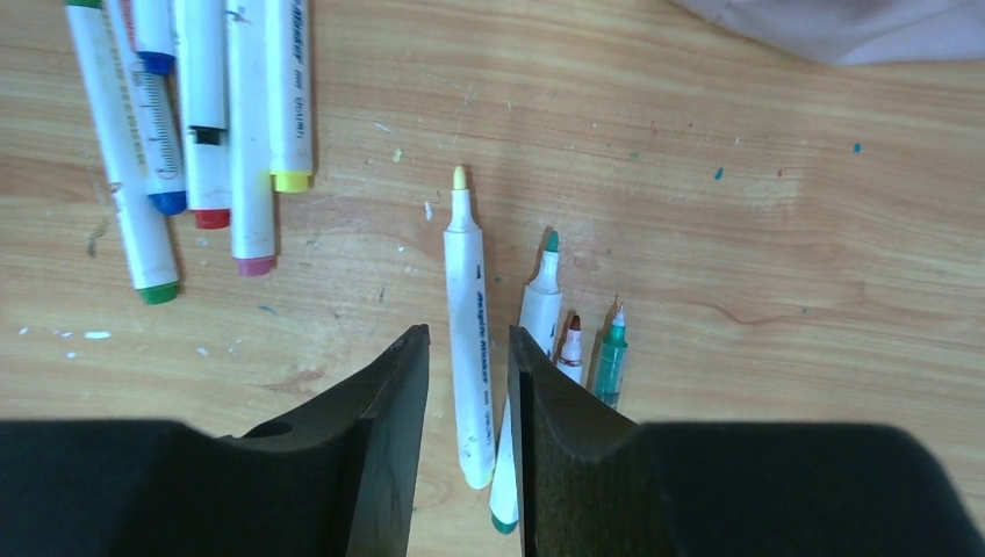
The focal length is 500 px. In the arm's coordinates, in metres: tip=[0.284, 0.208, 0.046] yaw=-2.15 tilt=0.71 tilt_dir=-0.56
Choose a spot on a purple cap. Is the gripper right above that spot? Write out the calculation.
Purple cap: pixel (254, 267)
Going straight down, the gripper lands at: (471, 325)
Gap right in the picture ≈ -0.072 m
Gap up in the picture ≈ 0.020 m
Picture right, in the arm's axes = (cos(yaw), sin(yaw)) = (cos(-2.15), sin(-2.15)) = (-0.547, -0.837)
Picture up, in the arm's axes = (-sin(yaw), cos(yaw)) = (0.837, -0.547)
Move = gap right · picture right + gap up · picture up = -0.072 · (-0.547, -0.837) + 0.020 · (0.837, -0.547) = (0.056, 0.049) m
Target = tip + move = (0.284, 0.208) + (0.056, 0.049) = (0.340, 0.257) m
Distance to move = √(0.056² + 0.049²) = 0.074 m
Lined up (within 0.02 m)? 0.074 ≥ 0.02, so no
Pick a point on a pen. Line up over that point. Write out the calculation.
Pen: pixel (288, 60)
Going straight down, the gripper lands at: (471, 325)
Gap right in the picture ≈ -0.055 m
Gap up in the picture ≈ 0.084 m
Picture right, in the arm's axes = (cos(yaw), sin(yaw)) = (cos(-2.15), sin(-2.15)) = (-0.547, -0.837)
Picture up, in the arm's axes = (-sin(yaw), cos(yaw)) = (0.837, -0.547)
Move = gap right · picture right + gap up · picture up = -0.055 · (-0.547, -0.837) + 0.084 · (0.837, -0.547) = (0.100, 0.000) m
Target = tip + move = (0.284, 0.208) + (0.100, 0.000) = (0.384, 0.208) m
Distance to move = √(0.100² + 0.000²) = 0.100 m
Lined up to begin with (within 0.02 m)? 0.100 ≥ 0.02, so no
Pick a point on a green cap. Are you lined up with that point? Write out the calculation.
Green cap: pixel (158, 295)
Going straight down, the gripper lands at: (471, 325)
Gap right in the picture ≈ -0.105 m
Gap up in the picture ≈ 0.010 m
Picture right, in the arm's axes = (cos(yaw), sin(yaw)) = (cos(-2.15), sin(-2.15)) = (-0.547, -0.837)
Picture up, in the arm's axes = (-sin(yaw), cos(yaw)) = (0.837, -0.547)
Move = gap right · picture right + gap up · picture up = -0.105 · (-0.547, -0.837) + 0.010 · (0.837, -0.547) = (0.066, 0.082) m
Target = tip + move = (0.284, 0.208) + (0.066, 0.082) = (0.350, 0.290) m
Distance to move = √(0.066² + 0.082²) = 0.105 m
Lined up (within 0.02 m)? 0.105 ≥ 0.02, so no
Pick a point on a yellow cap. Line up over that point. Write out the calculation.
Yellow cap: pixel (288, 180)
Going straight down, the gripper lands at: (471, 325)
Gap right in the picture ≈ -0.058 m
Gap up in the picture ≈ 0.048 m
Picture right, in the arm's axes = (cos(yaw), sin(yaw)) = (cos(-2.15), sin(-2.15)) = (-0.547, -0.837)
Picture up, in the arm's axes = (-sin(yaw), cos(yaw)) = (0.837, -0.547)
Move = gap right · picture right + gap up · picture up = -0.058 · (-0.547, -0.837) + 0.048 · (0.837, -0.547) = (0.072, 0.022) m
Target = tip + move = (0.284, 0.208) + (0.072, 0.022) = (0.356, 0.230) m
Distance to move = √(0.072² + 0.022²) = 0.075 m
Lined up to begin with (within 0.02 m)? 0.075 ≥ 0.02, so no
